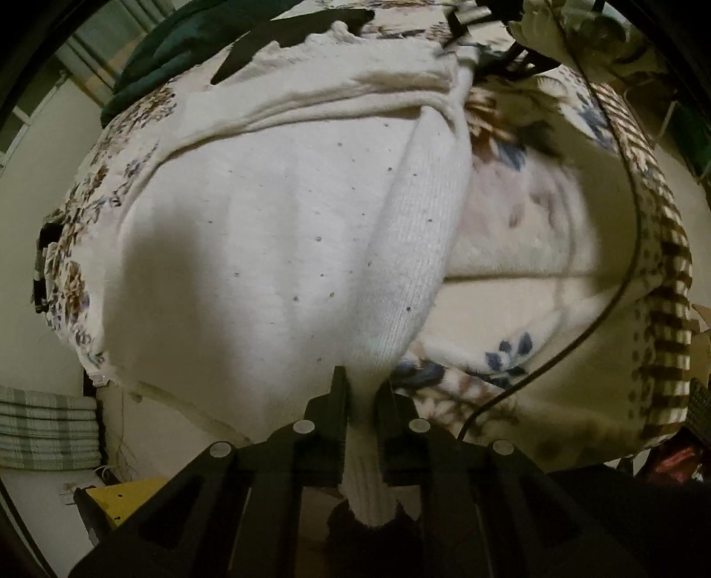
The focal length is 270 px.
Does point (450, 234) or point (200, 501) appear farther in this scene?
point (450, 234)

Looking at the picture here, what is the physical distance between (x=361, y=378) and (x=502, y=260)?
130mm

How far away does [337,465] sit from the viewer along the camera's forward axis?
0.212ft

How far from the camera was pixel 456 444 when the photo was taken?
2.54 inches

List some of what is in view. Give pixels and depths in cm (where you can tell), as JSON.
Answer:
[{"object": "white knit garment", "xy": [284, 248], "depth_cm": 21.6}, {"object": "floral blanket", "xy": [555, 276], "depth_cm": 16.2}, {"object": "dark green cloth", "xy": [177, 48]}]

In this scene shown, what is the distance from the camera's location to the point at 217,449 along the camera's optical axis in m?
0.06

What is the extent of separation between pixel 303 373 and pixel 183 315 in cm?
14.6

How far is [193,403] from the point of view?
0.719 feet

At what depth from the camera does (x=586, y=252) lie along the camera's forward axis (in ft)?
0.49

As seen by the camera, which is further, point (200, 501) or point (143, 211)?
point (143, 211)

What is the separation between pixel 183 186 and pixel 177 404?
0.25 m

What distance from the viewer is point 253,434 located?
0.20 meters

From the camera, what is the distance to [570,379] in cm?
14.7

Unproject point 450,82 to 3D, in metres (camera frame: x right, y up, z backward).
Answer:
(0.086, 0.202, -0.181)

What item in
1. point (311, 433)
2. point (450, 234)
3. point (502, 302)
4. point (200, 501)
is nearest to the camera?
point (200, 501)

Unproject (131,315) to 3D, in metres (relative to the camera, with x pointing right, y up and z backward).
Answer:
(-0.283, -0.020, -0.251)

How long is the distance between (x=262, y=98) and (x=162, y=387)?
1.242ft

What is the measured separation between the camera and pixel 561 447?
13.8 cm
